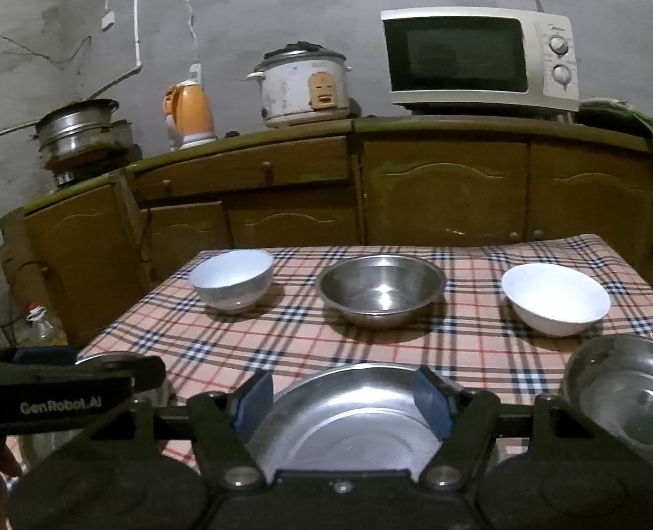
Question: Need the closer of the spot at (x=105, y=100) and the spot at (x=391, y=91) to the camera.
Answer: the spot at (x=391, y=91)

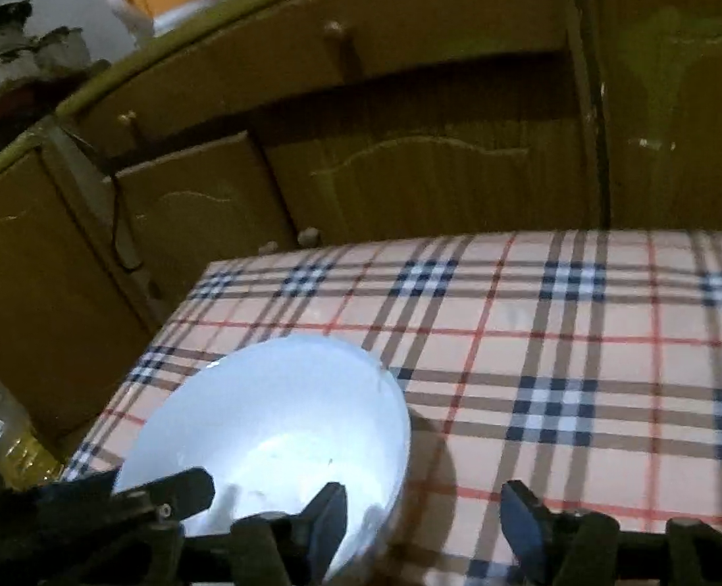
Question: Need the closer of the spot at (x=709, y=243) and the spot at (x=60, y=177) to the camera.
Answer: the spot at (x=709, y=243)

